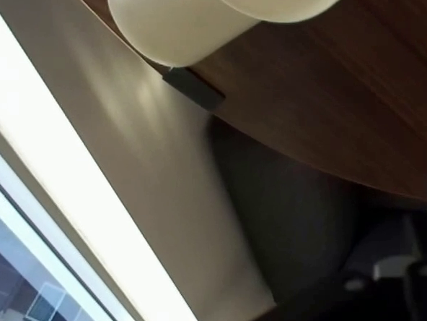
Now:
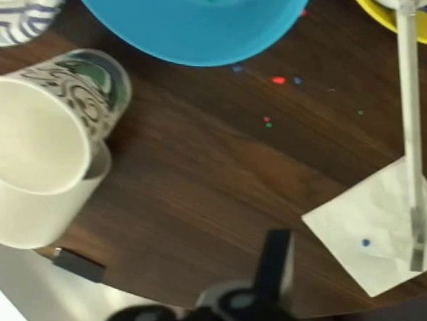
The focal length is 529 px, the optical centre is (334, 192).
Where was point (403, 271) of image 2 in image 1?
out of view
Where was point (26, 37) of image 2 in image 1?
out of view
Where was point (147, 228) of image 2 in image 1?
[297, 66]
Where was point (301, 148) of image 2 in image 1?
out of view
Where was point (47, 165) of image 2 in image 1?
out of view
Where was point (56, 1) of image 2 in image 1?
out of view
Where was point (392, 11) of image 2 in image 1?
out of view
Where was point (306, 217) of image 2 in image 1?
out of view
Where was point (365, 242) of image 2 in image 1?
out of view
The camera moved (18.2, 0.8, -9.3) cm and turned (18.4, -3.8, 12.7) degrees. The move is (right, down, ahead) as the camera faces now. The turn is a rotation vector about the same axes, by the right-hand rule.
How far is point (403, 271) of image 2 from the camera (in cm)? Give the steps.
Match in image 1: out of view, so can't triangulate
Estimated depth: about 54.0 cm
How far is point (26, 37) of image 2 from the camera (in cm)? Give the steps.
Match in image 1: out of view, so can't triangulate
Estimated depth: about 41.9 cm
